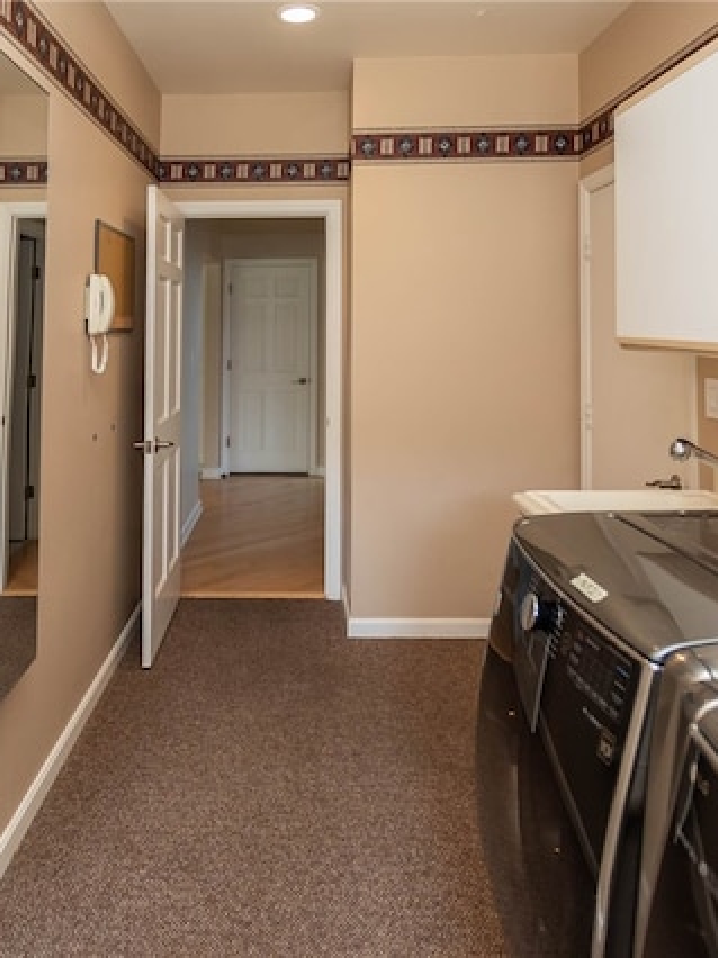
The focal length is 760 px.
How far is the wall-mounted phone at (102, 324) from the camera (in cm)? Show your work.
Edges: (99, 273), (99, 375)
Physical size across the line of sight: about 35.5 cm
Apparent size = 375 - 273 = 102 px
Depth = focal length * physical size / apparent size = 760 * 35.5 / 102 = 264.5 cm
